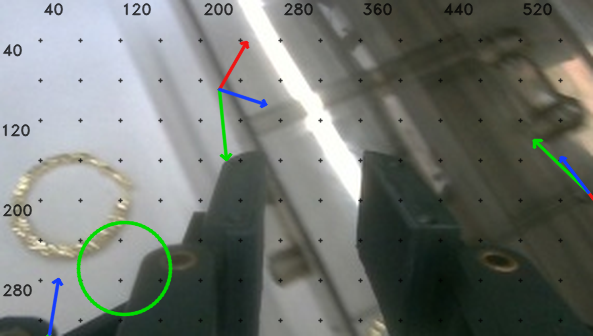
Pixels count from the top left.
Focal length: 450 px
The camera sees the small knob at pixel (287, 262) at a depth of 138mm.
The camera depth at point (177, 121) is 197mm.
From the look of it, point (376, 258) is 84mm from the camera.
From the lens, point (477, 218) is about 178mm away.
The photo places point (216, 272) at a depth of 69mm.
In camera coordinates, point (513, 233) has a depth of 165mm.
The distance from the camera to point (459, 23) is 150mm.
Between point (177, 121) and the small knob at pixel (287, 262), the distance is 92mm.
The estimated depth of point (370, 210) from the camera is 88mm.
